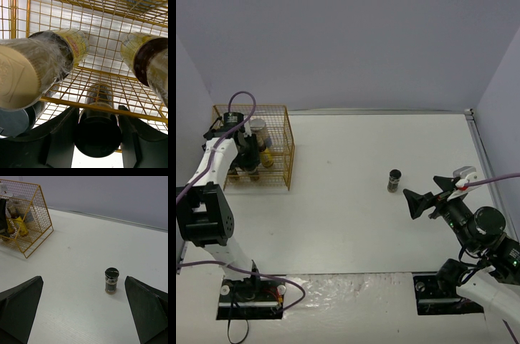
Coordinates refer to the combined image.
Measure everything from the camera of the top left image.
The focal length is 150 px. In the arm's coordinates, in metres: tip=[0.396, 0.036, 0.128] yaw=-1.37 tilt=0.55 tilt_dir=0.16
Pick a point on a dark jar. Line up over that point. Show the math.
Dark jar: pixel (97, 138)
Where the gripper would land: (98, 107)
Gap right in the picture ≈ -0.001 m
Gap up in the picture ≈ -0.003 m
Picture right, in the arm's axes = (cos(yaw), sin(yaw)) = (cos(-1.37), sin(-1.37)) = (0.199, -0.980)
Picture up, in the arm's axes = (-sin(yaw), cos(yaw)) = (0.980, 0.199)
Move = gap right * picture right + gap up * picture up = -0.001 * (0.199, -0.980) + (-0.003) * (0.980, 0.199) = (-0.003, 0.000) m
Target = tip + move = (0.396, 0.036) + (-0.003, 0.000) = (0.393, 0.036) m
Distance to move = sqrt((-0.003)^2 + 0.000^2) = 0.003 m
Lined up before the move (within 0.02 m)? 0.003 < 0.02, so yes
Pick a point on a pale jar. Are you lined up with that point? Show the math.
Pale jar: pixel (11, 78)
Where the gripper would land: (98, 107)
Gap right in the picture ≈ -0.032 m
Gap up in the picture ≈ 0.051 m
Picture right, in the arm's axes = (cos(yaw), sin(yaw)) = (cos(-1.37), sin(-1.37)) = (0.199, -0.980)
Picture up, in the arm's axes = (-sin(yaw), cos(yaw)) = (0.980, 0.199)
Move = gap right * picture right + gap up * picture up = -0.032 * (0.199, -0.980) + 0.051 * (0.980, 0.199) = (0.044, 0.042) m
Target = tip + move = (0.396, 0.036) + (0.044, 0.042) = (0.440, 0.078) m
Distance to move = sqrt(0.044^2 + 0.042^2) = 0.061 m
Lined up (within 0.02 m)? 0.061 >= 0.02, so no
